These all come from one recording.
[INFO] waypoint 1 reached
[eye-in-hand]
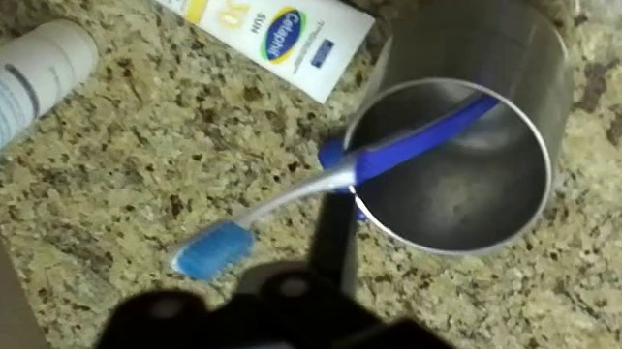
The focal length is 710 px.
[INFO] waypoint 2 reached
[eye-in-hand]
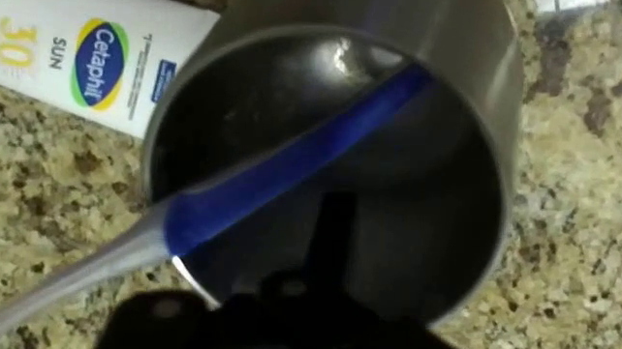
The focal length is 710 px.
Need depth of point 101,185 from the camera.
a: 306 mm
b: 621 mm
a
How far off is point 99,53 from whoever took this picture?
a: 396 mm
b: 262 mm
b
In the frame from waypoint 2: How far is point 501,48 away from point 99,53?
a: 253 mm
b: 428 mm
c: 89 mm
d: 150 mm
d
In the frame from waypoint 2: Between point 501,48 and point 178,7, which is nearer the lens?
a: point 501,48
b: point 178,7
a
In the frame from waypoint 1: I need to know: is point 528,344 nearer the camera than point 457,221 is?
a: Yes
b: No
b
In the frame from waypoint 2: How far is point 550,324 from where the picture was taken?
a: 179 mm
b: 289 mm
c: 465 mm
b
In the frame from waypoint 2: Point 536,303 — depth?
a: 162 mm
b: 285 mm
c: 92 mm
b
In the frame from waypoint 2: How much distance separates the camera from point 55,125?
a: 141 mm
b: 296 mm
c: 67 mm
b
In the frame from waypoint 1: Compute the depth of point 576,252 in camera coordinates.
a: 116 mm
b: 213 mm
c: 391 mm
c
